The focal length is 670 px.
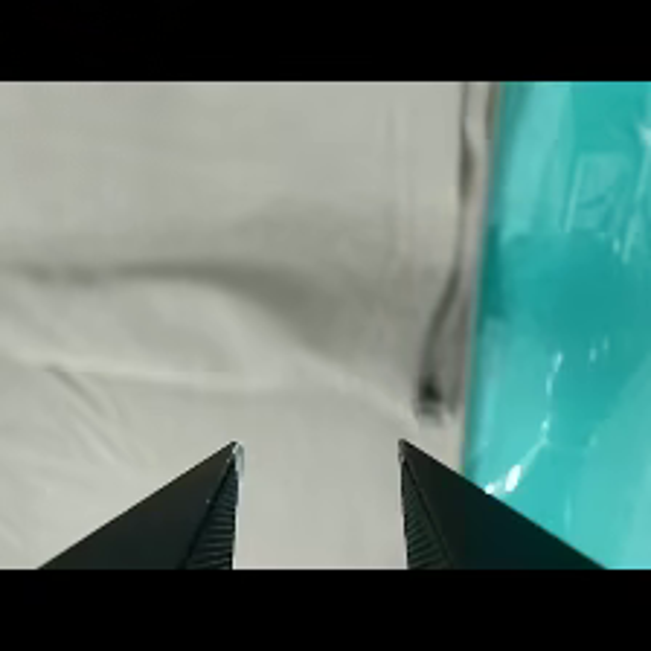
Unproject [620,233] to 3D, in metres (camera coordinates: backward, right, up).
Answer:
(-0.201, 0.102, 0.038)

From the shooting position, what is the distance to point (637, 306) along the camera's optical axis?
8.11 inches

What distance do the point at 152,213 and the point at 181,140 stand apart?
30 mm

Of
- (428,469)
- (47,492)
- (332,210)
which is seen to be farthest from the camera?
(47,492)

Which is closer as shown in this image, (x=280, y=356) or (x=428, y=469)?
(x=428, y=469)

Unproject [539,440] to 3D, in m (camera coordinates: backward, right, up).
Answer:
(-0.232, 0.089, -0.027)

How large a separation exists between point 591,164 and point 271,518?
0.181 metres

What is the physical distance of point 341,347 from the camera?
0.245 m

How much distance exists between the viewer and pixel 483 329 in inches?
8.85

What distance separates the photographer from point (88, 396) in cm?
29.5

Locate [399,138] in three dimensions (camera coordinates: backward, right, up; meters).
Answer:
(-0.214, 0.037, 0.072)

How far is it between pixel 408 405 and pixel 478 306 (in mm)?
45

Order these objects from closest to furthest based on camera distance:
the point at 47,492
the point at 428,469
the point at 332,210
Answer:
1. the point at 428,469
2. the point at 332,210
3. the point at 47,492

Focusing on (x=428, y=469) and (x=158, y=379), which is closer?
(x=428, y=469)

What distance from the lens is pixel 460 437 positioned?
0.242 m

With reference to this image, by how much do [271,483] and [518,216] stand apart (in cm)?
14.3

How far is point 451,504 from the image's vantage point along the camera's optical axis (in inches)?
5.12

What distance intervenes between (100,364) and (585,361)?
0.623 ft

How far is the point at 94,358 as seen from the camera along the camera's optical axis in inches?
11.27

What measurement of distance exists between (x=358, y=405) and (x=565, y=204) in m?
0.098

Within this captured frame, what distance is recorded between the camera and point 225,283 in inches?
9.93

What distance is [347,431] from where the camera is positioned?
25.7 cm

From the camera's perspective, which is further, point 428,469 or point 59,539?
point 59,539
